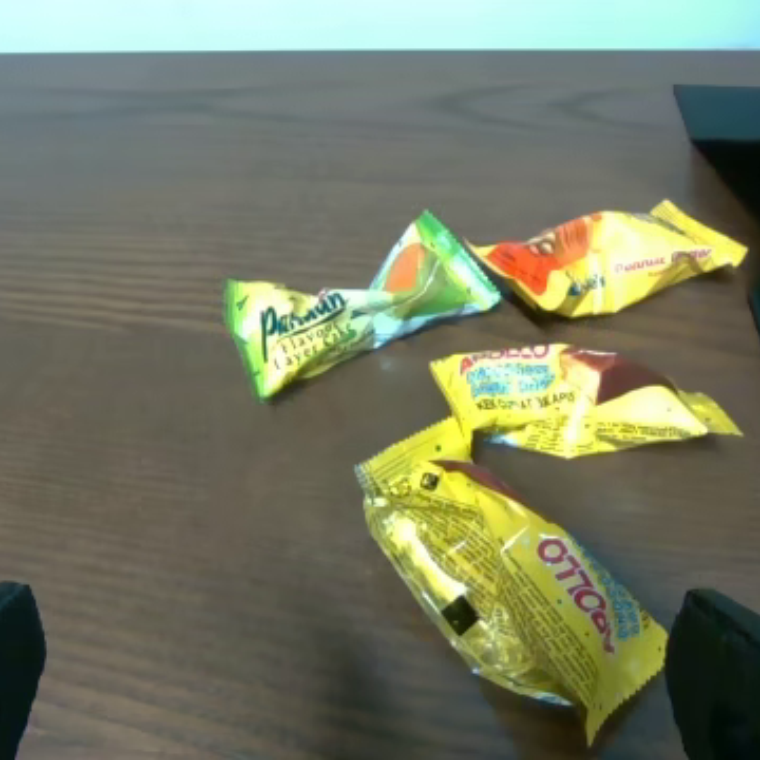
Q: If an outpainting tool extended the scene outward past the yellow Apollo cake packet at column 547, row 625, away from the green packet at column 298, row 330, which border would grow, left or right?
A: right
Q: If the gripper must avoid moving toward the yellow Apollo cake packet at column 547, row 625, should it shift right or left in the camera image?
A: left
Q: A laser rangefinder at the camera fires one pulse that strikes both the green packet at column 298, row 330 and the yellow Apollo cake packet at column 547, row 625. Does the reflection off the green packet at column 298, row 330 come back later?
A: yes
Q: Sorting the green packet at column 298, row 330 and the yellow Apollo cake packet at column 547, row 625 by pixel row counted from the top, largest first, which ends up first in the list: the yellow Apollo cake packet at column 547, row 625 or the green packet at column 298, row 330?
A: the yellow Apollo cake packet
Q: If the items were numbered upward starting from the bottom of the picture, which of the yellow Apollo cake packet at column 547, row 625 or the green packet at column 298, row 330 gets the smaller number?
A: the yellow Apollo cake packet
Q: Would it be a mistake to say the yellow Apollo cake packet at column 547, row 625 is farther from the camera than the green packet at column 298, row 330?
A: yes
